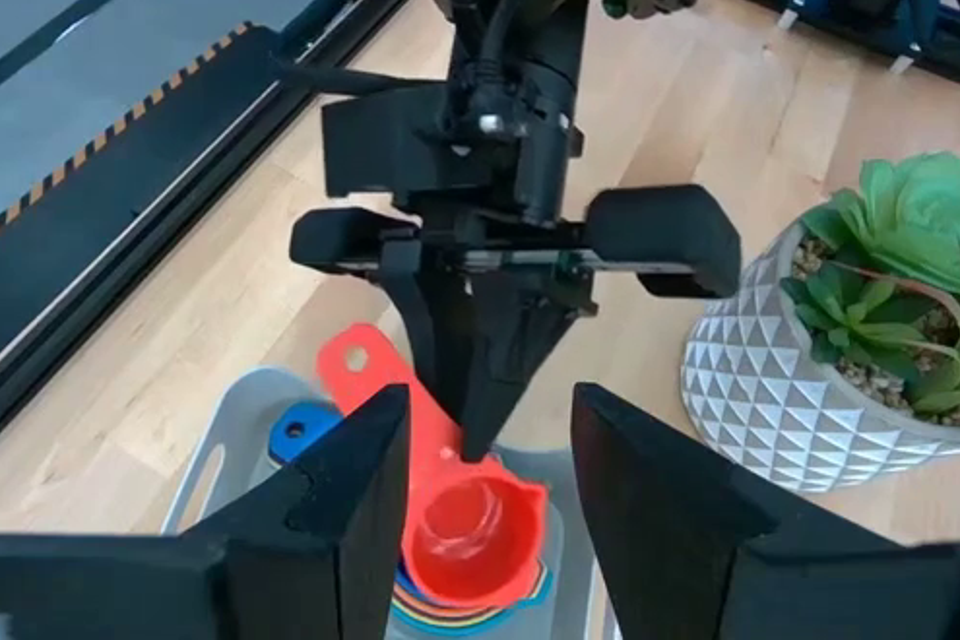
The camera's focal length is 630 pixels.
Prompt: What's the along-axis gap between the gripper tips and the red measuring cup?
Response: 13.1 cm

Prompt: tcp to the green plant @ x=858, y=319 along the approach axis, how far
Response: 16.1 cm

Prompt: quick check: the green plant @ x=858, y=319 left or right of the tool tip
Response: Right

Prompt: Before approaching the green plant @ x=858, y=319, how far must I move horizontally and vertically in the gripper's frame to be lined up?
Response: 17.9 cm right and 4.8 cm down

